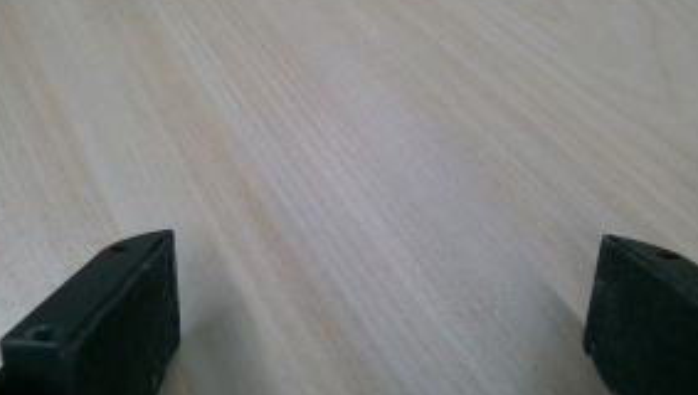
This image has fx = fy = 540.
Input: How far do you reckon the surface at x=62, y=18 is from the surface at x=85, y=82?
Output: 26 millimetres.
Input: Tell me the distance from the viewpoint to the surface at x=472, y=257.
Output: 112 millimetres.
Input: Is it the surface at x=307, y=309 or the surface at x=62, y=18 that's closer to the camera?
Output: The surface at x=307, y=309.
Input: Camera-wise, the surface at x=129, y=141 or the surface at x=445, y=18, which is closer?
Output: The surface at x=129, y=141.
Input: For this image, determine the depth of the surface at x=85, y=82.
Output: 135 millimetres.
Input: From the camera, how far is the surface at x=188, y=70?
Output: 137 millimetres.
Input: Tell me how far it is between the surface at x=445, y=18 and the surface at x=129, y=141.
Output: 90 millimetres.
